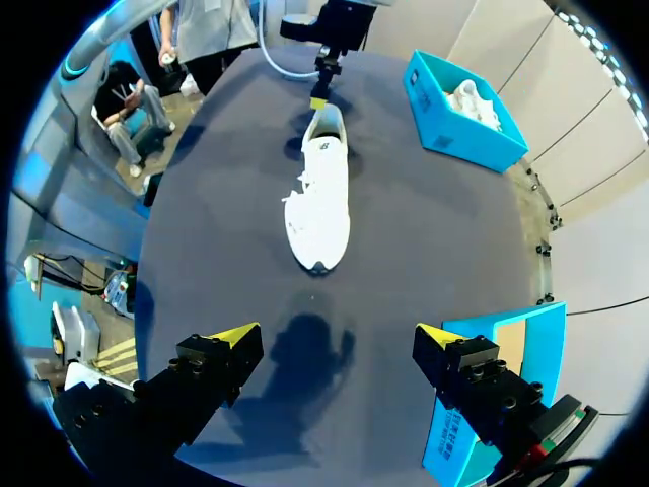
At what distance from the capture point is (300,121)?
0.443 meters

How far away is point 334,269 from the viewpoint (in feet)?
1.199

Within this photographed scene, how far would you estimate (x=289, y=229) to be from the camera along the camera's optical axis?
0.327 metres

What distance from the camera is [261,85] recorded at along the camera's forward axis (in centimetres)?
47.4

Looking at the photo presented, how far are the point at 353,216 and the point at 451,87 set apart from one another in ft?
2.242

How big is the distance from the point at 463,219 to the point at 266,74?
730mm

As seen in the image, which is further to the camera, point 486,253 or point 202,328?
point 486,253

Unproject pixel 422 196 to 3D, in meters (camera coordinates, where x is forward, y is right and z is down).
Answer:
(0.426, 0.179, -0.114)

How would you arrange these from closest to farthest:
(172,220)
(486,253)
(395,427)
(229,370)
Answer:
(229,370) < (395,427) < (172,220) < (486,253)

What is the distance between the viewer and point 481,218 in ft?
1.428

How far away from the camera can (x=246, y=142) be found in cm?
41.2

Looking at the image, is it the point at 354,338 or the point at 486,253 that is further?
the point at 486,253

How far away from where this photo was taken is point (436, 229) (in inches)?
16.13

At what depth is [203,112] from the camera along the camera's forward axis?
42.9 centimetres

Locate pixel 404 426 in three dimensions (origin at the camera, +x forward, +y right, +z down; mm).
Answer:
(300, 128, 350)

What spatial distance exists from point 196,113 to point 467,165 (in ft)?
2.605

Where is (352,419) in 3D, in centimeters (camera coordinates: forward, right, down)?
(29.8, 2.4, 30.9)

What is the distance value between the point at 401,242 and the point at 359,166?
180 millimetres

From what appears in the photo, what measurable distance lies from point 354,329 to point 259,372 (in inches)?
7.25

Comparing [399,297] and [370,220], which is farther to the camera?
[370,220]

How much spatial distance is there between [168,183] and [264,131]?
10.30 inches

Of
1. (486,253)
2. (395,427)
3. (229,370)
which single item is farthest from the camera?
(486,253)

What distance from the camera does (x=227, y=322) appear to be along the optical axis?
319 millimetres
